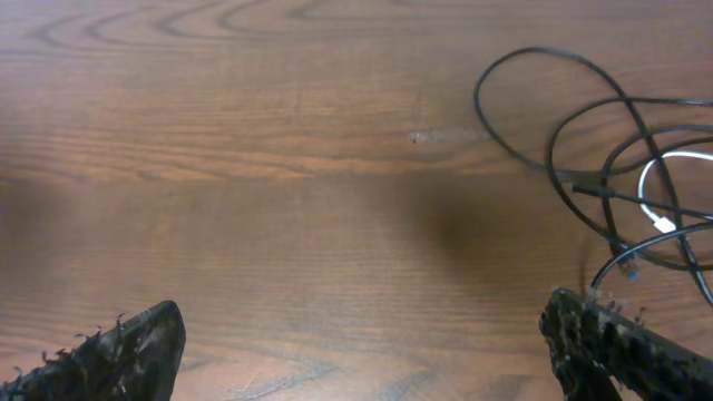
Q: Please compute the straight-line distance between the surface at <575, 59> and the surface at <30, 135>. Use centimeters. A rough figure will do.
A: About 65 centimeters, straight-line.
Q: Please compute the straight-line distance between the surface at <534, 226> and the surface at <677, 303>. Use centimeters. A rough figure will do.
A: About 12 centimeters, straight-line.
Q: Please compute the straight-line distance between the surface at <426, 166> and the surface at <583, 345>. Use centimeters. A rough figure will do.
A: About 30 centimeters, straight-line.
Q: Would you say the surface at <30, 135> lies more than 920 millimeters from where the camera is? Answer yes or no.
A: No.
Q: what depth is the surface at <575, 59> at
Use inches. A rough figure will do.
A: Estimated at 16 inches.
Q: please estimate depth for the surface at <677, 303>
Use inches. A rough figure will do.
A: The depth is 11 inches.
